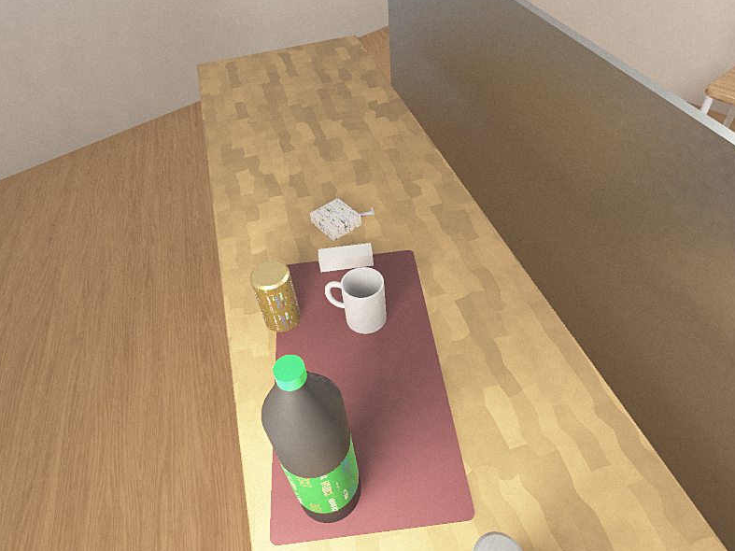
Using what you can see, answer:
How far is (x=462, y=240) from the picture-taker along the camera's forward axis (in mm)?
1023

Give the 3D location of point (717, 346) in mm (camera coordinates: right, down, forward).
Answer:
(505, 102, 716)

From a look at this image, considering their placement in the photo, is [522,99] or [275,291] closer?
[275,291]

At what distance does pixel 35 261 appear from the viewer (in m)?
2.13

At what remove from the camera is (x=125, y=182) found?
2.49 meters

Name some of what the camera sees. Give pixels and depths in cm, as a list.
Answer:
- block (346, 257): 96.8 cm
- mug (361, 309): 82.6 cm
- bottle (312, 440): 49.5 cm
- can (275, 295): 81.6 cm

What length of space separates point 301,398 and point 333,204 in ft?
2.19

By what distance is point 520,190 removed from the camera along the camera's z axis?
3.827 feet

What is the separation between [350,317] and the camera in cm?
85.6

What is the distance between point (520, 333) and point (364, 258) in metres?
0.32

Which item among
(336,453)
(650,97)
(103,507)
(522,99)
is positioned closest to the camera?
(336,453)

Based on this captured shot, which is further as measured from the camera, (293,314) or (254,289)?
(293,314)

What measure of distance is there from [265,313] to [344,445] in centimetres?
36.2

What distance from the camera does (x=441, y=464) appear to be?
0.71 m

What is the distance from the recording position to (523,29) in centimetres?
98.8

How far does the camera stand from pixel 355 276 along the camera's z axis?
865 millimetres

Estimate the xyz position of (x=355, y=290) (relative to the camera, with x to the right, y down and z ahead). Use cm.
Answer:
(-2.2, 2.8, 88.9)

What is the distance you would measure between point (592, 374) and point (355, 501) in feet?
1.38
